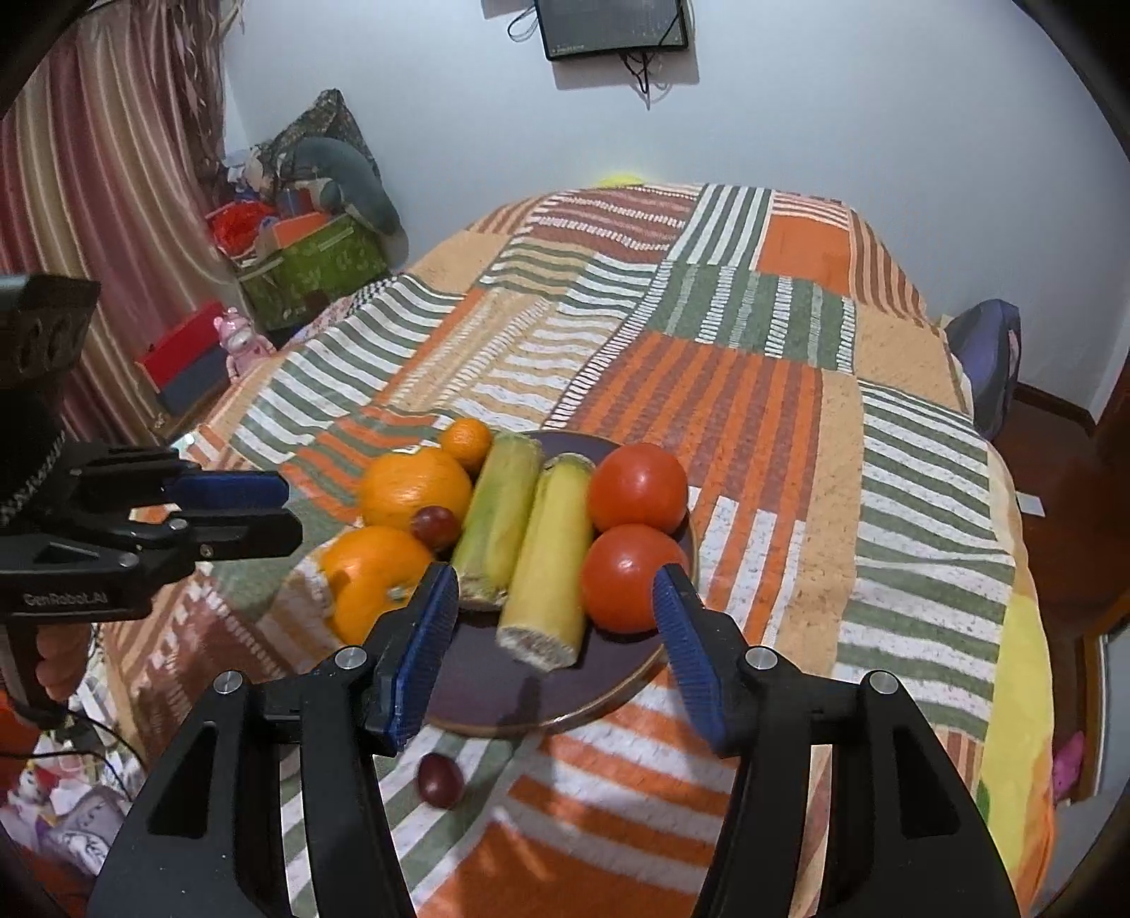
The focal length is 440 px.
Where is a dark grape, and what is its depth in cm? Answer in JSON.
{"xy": [435, 527], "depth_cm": 20.2}
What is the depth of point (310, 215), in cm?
119.1
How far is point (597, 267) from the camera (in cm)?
46.4
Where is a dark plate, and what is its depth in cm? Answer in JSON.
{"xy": [608, 700], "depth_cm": 15.6}
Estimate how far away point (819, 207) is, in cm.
46.4
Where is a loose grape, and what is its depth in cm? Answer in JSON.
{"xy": [440, 779], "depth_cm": 14.4}
